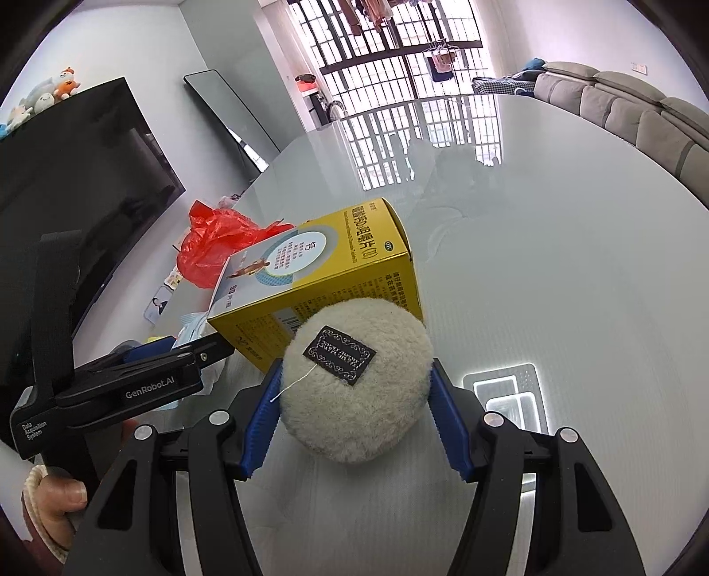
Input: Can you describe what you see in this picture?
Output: A gripper holds a fuzzy cream ball with a dark label in front of a yellow box and a red plastic bag on a shiny pale surface, with a large black screen on the left, a grey sofa on the right and a barred window behind.
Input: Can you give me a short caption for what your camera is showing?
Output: Fuzzy cream ball held in a gripper
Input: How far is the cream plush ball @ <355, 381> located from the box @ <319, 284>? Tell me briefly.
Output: My estimate is 5 cm.
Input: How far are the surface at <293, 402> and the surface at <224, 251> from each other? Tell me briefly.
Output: I get 17 cm.
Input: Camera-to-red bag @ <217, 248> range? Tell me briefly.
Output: Looks like 21 cm.
